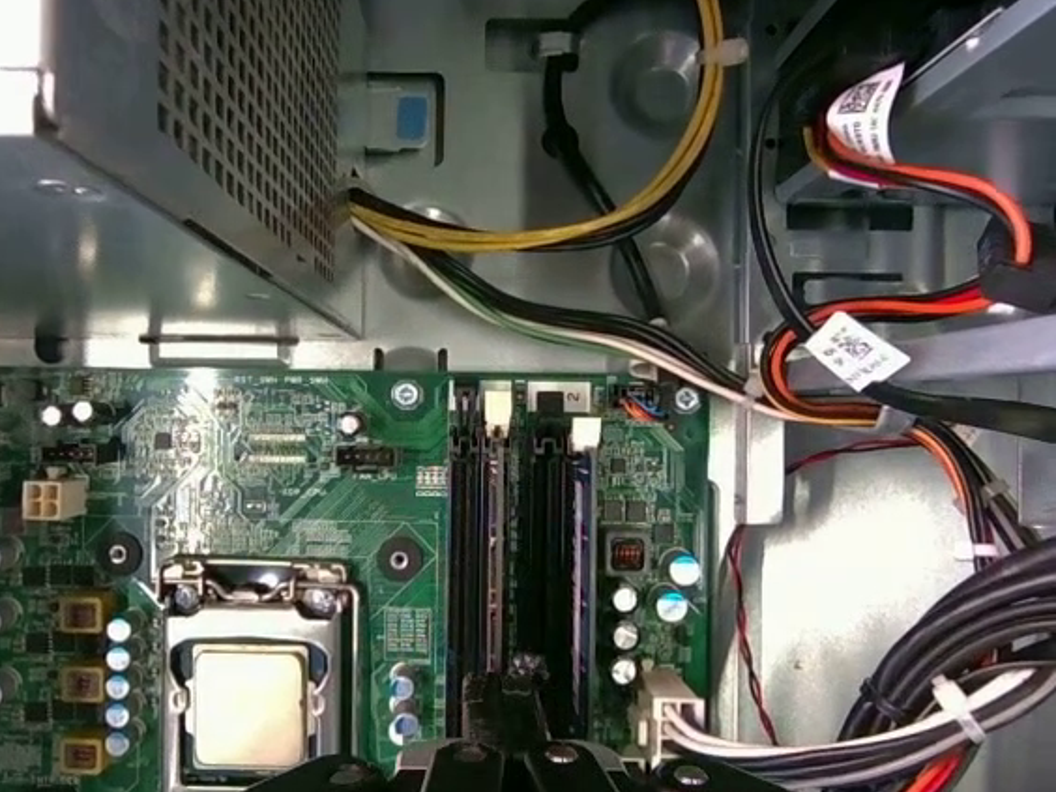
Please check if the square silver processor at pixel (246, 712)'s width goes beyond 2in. No
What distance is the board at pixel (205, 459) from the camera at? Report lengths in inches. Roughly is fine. It's about 8in away.
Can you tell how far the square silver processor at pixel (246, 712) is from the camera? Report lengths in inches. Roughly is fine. Maybe 7in.
